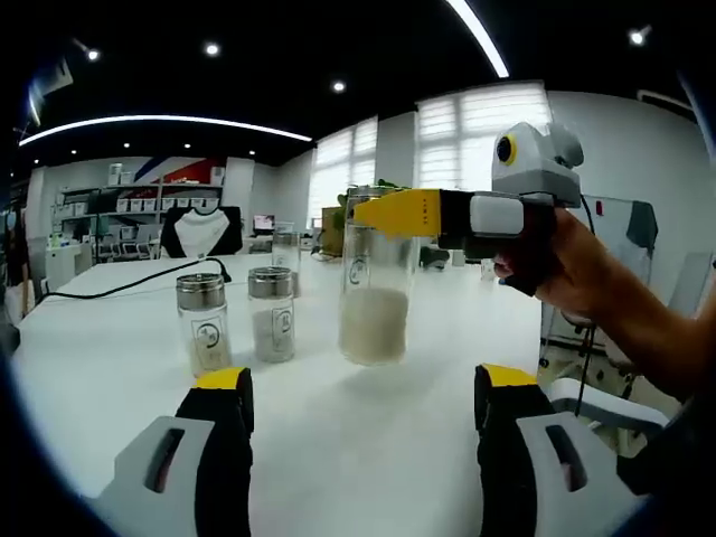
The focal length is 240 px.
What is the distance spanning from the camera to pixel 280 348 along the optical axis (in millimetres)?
206

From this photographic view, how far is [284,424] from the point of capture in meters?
0.127

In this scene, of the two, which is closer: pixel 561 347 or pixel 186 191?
pixel 561 347

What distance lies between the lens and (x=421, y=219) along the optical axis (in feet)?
0.389

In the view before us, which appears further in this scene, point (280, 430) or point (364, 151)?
point (364, 151)

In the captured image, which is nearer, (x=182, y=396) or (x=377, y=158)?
(x=182, y=396)

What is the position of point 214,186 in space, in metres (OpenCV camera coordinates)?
(-3.115, -1.653, 3.925)

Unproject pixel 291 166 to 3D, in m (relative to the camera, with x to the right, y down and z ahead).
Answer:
(-1.636, -2.218, 4.697)

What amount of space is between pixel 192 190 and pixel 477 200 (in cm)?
525.1

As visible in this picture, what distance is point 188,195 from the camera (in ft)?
11.774

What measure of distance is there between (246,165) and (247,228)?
4.830 ft

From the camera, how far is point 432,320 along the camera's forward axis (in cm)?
35.1

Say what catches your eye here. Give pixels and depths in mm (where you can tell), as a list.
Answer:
- black cable [121,288]
- white table [336,448]: 112 mm
- tall glass seasoning bottle [375,285]

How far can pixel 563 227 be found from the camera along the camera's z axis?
4.52 inches

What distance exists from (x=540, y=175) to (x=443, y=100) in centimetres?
298.1

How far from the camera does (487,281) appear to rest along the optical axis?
718 mm

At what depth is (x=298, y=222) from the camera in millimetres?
4543

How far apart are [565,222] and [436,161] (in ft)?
8.783
